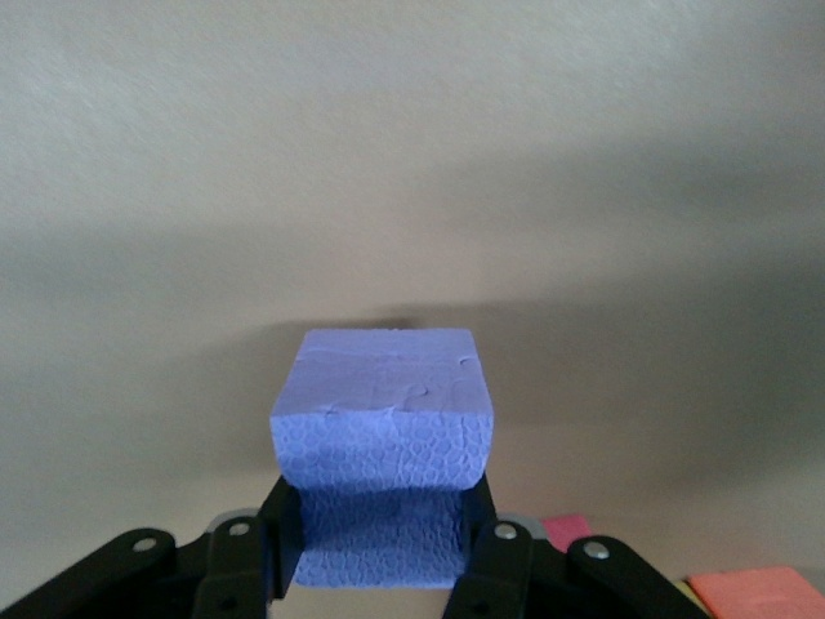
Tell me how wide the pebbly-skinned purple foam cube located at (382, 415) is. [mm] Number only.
55

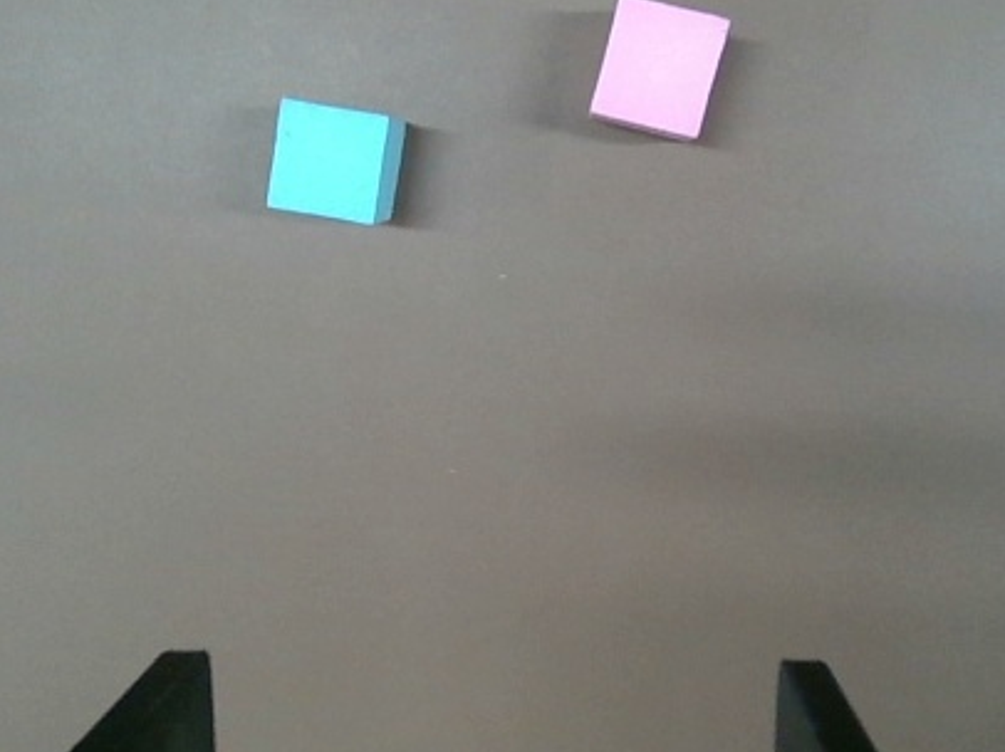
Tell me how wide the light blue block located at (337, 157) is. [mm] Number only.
66

